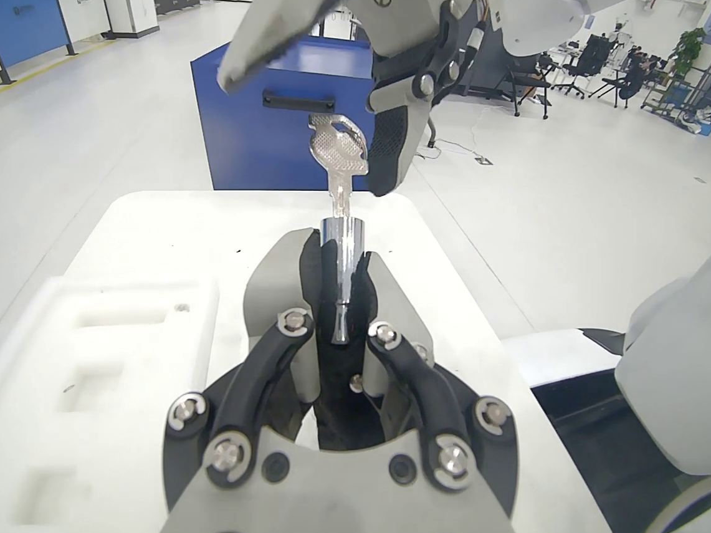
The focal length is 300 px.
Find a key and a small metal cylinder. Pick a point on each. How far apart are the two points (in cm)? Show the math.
Key: pixel (340, 151), depth ~ 13.2 cm
Small metal cylinder: pixel (343, 233), depth ~ 12.2 cm
Gap across the image ~ 3.7 cm
Depth gap = 13.2 - 12.2 = 1.0 cm
Total distance = sqrt(gap across the image**2 + depth gap**2) = sqrt(3.7**2 + 1.0**2) = 3.8 cm
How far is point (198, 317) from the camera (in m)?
0.344
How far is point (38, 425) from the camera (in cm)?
24.1
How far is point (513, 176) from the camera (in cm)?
232.0
